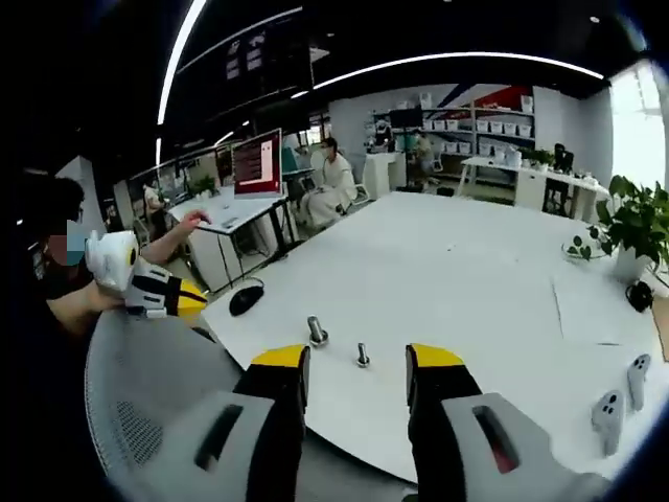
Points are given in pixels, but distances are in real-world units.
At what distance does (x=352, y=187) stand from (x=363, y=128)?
4.464 metres

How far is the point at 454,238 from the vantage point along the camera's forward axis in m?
0.693

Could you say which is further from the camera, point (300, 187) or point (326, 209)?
point (300, 187)

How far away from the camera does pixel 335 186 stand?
8.604ft

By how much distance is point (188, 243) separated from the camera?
1.890 metres

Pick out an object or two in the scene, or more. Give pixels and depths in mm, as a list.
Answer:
- tabletop (470, 281): 487 mm
- threaded stud (315, 332): 378 mm

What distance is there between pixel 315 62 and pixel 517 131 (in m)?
4.800

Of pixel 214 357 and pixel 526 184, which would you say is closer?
pixel 214 357

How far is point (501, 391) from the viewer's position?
23.2 centimetres

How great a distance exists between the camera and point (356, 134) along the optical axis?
19.739 ft

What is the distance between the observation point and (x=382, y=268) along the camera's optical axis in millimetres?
604

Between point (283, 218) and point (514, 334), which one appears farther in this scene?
point (283, 218)

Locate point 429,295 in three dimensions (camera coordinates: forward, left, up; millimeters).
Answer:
(475, -182, -105)

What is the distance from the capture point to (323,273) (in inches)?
24.50

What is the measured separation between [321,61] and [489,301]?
519.7 cm

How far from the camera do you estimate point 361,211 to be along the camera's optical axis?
1.062 m

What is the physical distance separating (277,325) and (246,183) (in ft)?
2.195

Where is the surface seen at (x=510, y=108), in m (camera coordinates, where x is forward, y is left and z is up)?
(3.347, -3.815, 3.339)
